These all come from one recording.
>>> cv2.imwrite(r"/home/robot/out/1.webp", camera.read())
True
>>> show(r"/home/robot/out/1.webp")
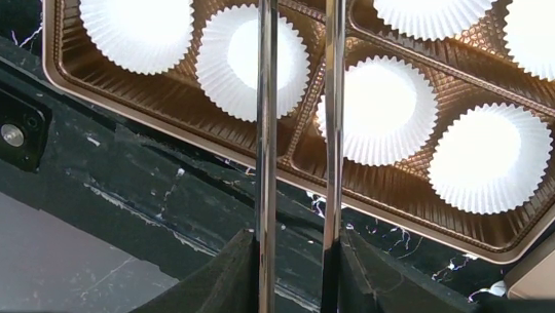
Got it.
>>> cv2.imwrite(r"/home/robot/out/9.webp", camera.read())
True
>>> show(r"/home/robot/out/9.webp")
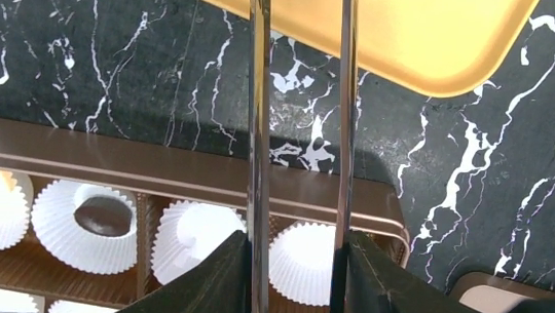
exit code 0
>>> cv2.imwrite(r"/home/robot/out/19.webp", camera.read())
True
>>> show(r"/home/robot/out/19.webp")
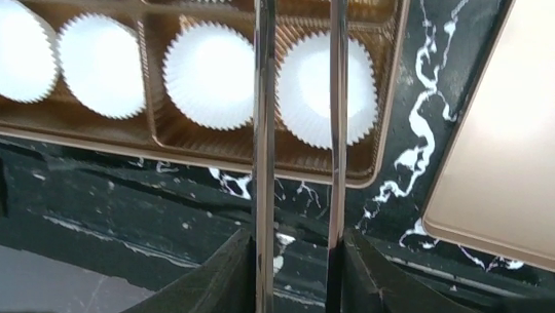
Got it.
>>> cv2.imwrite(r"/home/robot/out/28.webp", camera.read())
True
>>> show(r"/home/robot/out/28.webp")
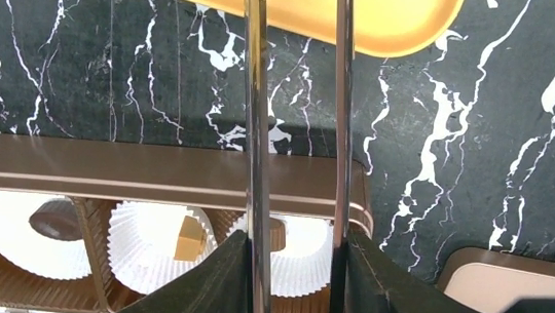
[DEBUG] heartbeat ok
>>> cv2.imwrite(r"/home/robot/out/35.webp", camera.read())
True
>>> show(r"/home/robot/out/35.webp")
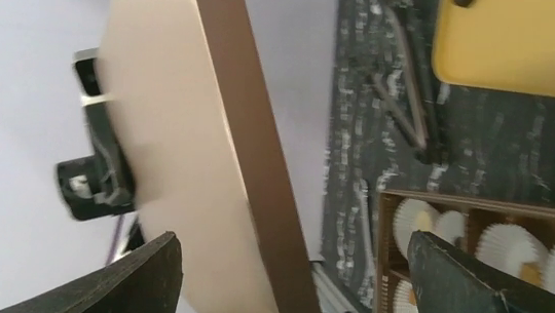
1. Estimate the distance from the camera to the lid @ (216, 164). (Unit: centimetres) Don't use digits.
Sixteen centimetres.
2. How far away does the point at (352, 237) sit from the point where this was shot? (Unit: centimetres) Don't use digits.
Seventy-seven centimetres.
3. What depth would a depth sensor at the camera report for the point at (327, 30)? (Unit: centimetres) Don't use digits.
Eighty-nine centimetres.
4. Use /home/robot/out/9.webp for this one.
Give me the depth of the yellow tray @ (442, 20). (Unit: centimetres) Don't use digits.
Twenty-five centimetres.
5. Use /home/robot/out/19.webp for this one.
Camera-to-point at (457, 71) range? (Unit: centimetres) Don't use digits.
Thirty centimetres.
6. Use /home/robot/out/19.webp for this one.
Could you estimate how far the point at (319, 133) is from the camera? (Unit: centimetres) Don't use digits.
Thirty-one centimetres.
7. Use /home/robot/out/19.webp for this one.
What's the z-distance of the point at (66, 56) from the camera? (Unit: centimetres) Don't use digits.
Thirty-three centimetres.
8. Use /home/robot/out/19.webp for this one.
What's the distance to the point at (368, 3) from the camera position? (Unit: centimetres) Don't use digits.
Twenty-seven centimetres.
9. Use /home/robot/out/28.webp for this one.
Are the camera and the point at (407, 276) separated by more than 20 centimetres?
Nope.
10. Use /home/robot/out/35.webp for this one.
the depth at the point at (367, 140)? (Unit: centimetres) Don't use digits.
Seventy-two centimetres.
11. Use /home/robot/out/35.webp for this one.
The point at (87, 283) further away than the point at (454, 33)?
Nope.
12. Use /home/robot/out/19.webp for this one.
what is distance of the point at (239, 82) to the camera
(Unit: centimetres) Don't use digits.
Thirty-one centimetres.
